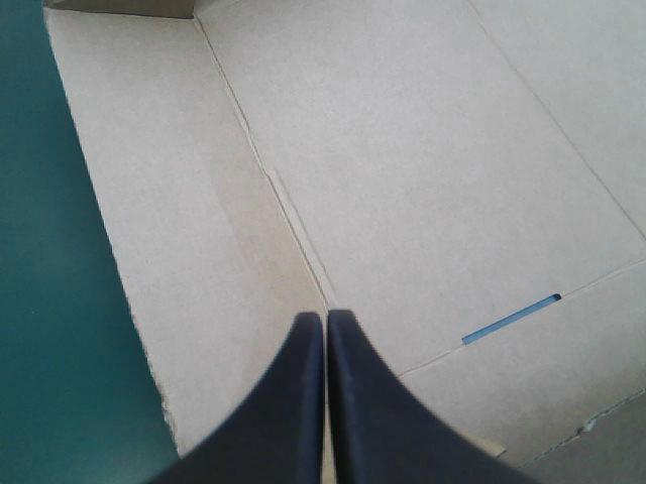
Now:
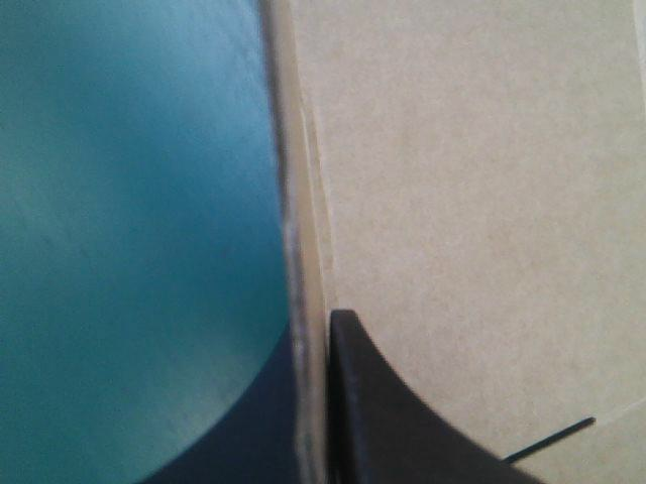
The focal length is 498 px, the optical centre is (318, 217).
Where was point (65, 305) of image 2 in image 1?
[18, 58]
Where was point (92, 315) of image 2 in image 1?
[34, 69]
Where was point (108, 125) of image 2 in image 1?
out of view
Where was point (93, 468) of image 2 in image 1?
out of view
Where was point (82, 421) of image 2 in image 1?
out of view
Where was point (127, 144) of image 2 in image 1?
out of view
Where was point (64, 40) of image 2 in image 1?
out of view
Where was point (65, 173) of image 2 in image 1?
out of view
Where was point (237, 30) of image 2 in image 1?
out of view
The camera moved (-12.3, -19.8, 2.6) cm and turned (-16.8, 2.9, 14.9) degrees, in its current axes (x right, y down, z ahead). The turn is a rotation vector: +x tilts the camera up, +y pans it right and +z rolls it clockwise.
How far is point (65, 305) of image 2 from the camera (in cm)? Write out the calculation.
Same point in image 1: (18, 58)
Lens distortion: small
Corrected for the turn = (18, 58) rotated by (16.8, -2.9, -14.9) degrees = (-117, -26)
Shift in y = -26 − 305 = -331 px
Pixels from centre = -26 − 217 = -243 px
Depth = (focal length × move down − pixels from centre × move ahead) / shift = (498 × (-19.8) − (-243) × 2.6) / (-331) = (-9860.4 − (-631.8)) / (-331) = -9228.6 / (-331) = 27.9 cm
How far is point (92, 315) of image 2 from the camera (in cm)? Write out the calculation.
Same point in image 1: (34, 69)
Lens distortion: small
Corrected for the turn = (34, 69) rotated by (16.8, -2.9, -14.9) degrees = (-92, -17)
Shift in y = -17 − 315 = -332 px
Pixels from centre = -17 − 217 = -234 px
Depth = (focal length × move down − pixels from centre × move ahead) / shift = (498 × (-19.8) − (-234) × 2.6) / (-332) = (-9860.4 − (-608.4)) / (-332) = -9252 / (-332) = 27.9 cm
